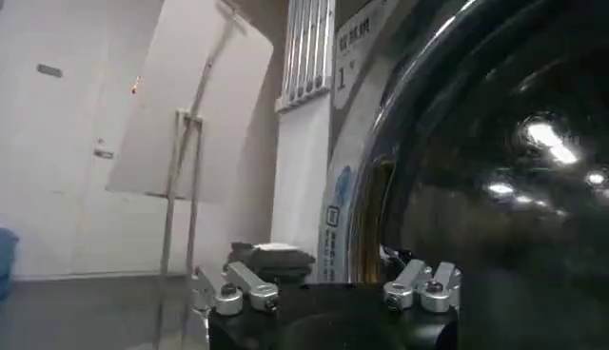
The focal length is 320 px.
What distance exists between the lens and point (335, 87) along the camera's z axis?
0.471 m

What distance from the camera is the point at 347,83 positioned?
17.71 inches

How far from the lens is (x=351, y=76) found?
1.457ft

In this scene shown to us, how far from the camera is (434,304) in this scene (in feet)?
0.460

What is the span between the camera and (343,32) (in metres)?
0.469
